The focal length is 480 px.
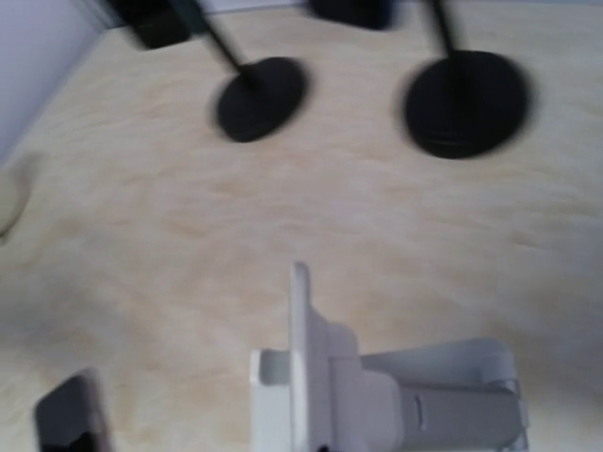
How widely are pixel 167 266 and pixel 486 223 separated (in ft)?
0.914

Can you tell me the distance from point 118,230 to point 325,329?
43.9 centimetres

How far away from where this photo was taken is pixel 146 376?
379mm

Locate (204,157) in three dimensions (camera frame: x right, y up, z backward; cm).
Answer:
(-9.6, 7.2, -49.5)

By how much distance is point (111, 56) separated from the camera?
0.759 metres

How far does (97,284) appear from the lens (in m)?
0.465

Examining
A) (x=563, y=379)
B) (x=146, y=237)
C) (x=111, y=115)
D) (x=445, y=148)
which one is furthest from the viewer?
(x=111, y=115)

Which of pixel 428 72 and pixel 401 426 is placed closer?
pixel 401 426

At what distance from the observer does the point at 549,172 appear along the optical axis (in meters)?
0.321

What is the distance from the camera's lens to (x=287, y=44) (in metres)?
0.543

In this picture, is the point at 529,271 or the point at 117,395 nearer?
the point at 529,271

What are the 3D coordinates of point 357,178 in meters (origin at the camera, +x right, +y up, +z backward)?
(0.050, 0.039, -0.393)

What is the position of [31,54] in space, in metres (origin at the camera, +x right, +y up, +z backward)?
(-0.483, 0.313, -0.780)

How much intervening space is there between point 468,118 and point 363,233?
12.3 cm

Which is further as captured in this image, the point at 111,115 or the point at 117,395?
the point at 111,115

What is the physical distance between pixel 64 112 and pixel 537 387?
2.481ft

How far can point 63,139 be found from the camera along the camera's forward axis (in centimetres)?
67.3

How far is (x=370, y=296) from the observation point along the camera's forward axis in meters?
0.333

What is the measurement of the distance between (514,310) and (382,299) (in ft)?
0.292

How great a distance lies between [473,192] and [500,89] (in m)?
0.091

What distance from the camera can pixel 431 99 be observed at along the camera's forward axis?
0.385m

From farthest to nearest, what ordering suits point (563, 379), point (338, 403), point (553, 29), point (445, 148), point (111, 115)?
point (111, 115)
point (553, 29)
point (445, 148)
point (563, 379)
point (338, 403)

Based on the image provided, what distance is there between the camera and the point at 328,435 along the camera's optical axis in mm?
89
